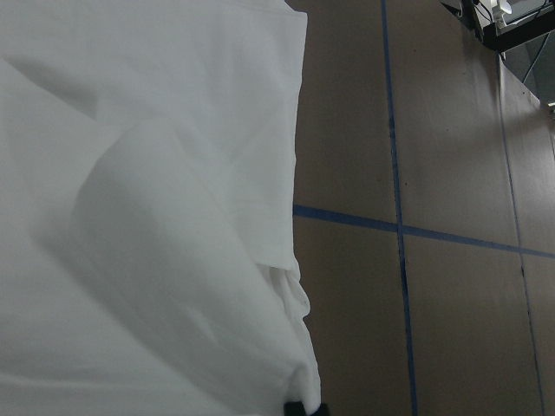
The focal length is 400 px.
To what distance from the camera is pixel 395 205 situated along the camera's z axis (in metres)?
0.46

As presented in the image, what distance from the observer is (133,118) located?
257mm

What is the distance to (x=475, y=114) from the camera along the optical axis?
68.9 cm

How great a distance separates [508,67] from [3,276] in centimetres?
99.5

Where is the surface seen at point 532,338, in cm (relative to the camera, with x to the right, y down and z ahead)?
(43.6, 22.0, 68.9)

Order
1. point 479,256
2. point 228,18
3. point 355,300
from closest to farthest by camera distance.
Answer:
point 228,18
point 355,300
point 479,256

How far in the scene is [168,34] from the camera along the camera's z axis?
0.941ft

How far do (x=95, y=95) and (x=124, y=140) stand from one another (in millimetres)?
44

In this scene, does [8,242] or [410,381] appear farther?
[410,381]

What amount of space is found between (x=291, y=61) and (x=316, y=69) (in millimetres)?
75

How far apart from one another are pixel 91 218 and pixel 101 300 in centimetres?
4.4

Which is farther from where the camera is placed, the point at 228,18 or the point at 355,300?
the point at 355,300

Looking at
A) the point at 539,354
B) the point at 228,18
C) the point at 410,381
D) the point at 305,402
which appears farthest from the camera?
the point at 539,354

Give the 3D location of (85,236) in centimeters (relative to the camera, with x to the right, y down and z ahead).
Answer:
(-10.3, 1.4, 21.7)

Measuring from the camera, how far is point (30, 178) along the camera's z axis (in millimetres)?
212

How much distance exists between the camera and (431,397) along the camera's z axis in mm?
444

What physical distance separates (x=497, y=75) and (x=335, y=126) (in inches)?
23.20

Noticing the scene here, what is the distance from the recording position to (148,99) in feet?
0.88

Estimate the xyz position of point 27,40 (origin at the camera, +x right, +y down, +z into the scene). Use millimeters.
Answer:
(-139, -95, 223)

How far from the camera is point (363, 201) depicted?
42.2 centimetres

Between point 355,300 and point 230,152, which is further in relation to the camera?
point 355,300

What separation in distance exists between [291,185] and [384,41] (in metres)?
0.31

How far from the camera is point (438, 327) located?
1.577 ft
